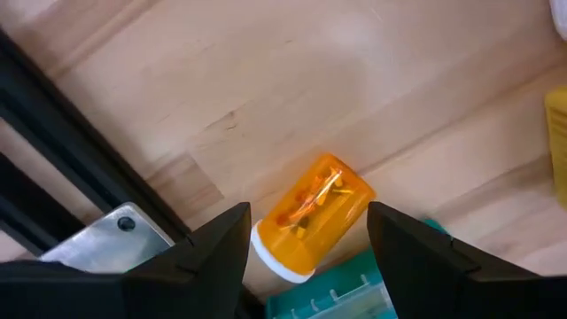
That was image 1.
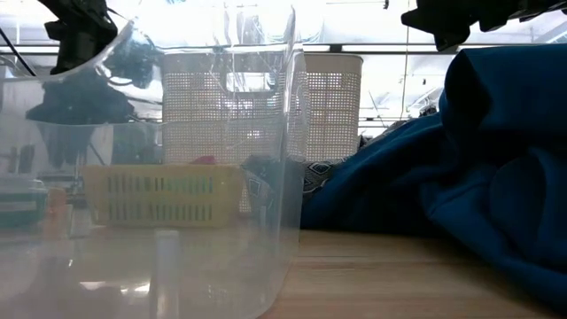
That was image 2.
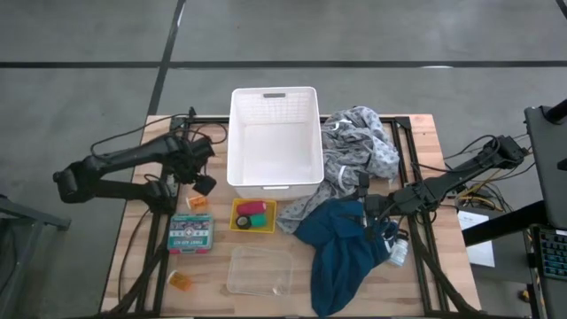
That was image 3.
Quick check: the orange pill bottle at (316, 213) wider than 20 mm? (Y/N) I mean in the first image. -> Y
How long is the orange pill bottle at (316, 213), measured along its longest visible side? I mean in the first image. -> 74 mm
